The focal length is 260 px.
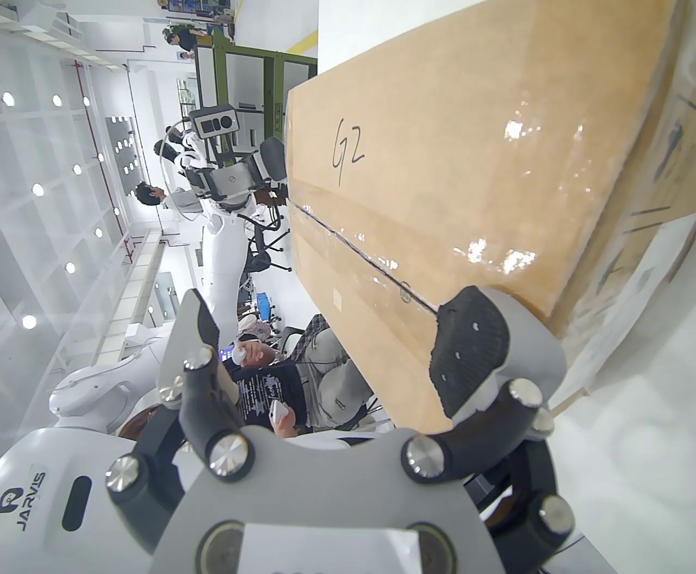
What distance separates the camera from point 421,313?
13.6 centimetres

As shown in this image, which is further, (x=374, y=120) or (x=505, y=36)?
(x=374, y=120)

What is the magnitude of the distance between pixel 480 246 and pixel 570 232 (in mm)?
29

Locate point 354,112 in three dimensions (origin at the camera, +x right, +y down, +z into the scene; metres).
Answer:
(0.010, -0.103, 0.157)

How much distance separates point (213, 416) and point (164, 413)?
0.82 inches

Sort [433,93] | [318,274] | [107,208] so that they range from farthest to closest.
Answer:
[107,208] > [318,274] > [433,93]

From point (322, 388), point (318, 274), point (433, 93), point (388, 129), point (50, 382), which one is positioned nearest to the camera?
point (433, 93)

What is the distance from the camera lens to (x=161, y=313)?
580.6 cm

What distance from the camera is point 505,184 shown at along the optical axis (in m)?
0.08

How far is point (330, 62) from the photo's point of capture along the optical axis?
0.48 meters

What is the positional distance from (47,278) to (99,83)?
3.99 metres

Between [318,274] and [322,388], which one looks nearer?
[318,274]

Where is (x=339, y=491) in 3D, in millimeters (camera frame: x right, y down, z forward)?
(0, 44, 53)

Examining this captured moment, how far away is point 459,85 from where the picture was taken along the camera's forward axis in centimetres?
8.9

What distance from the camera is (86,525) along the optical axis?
0.958ft

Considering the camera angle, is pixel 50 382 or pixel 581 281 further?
pixel 50 382

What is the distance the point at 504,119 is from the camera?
0.250 ft

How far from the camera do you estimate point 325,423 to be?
1027mm

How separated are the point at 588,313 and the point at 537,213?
0.134 ft

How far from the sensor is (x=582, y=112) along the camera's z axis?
58mm

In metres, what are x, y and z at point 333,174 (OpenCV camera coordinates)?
(-0.003, -0.080, 0.198)

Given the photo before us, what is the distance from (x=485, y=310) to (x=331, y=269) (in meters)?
0.18
